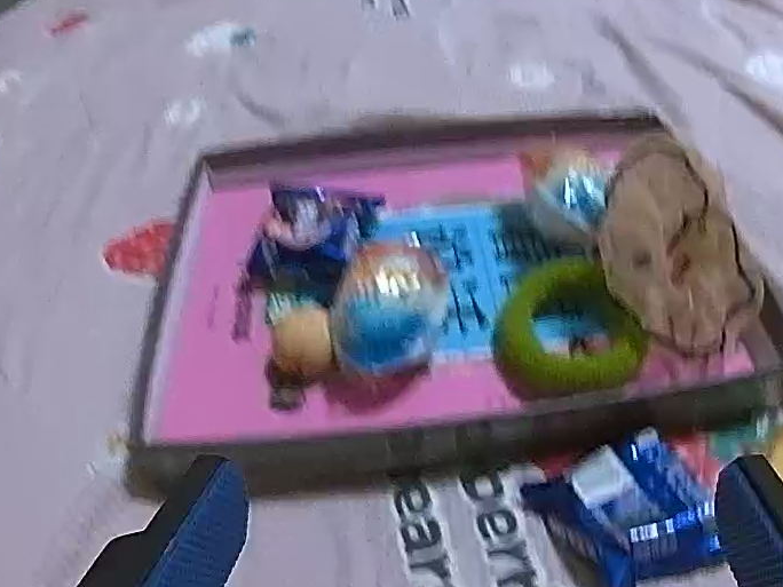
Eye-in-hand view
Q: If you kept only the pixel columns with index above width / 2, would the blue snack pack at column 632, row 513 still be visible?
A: yes
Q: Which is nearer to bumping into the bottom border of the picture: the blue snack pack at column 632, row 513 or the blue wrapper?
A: the blue snack pack
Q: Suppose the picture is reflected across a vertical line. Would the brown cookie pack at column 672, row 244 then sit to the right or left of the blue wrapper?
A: left
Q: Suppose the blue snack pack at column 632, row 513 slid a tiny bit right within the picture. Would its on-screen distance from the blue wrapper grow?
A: yes
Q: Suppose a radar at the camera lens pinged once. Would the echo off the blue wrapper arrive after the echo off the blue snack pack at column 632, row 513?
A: yes
